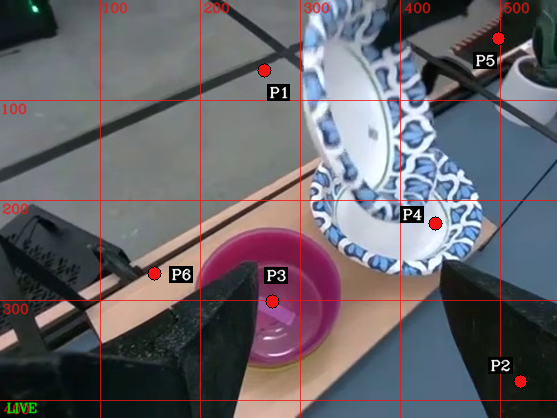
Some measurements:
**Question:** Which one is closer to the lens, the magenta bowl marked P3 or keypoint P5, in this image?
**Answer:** the magenta bowl marked P3

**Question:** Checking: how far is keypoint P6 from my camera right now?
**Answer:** 15.0 in

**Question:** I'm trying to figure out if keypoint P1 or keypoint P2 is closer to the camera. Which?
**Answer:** keypoint P2

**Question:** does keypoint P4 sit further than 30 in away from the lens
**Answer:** nope

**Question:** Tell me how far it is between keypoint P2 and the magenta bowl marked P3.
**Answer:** 11.1 in

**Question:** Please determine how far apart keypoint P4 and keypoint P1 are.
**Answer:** 68.4 in

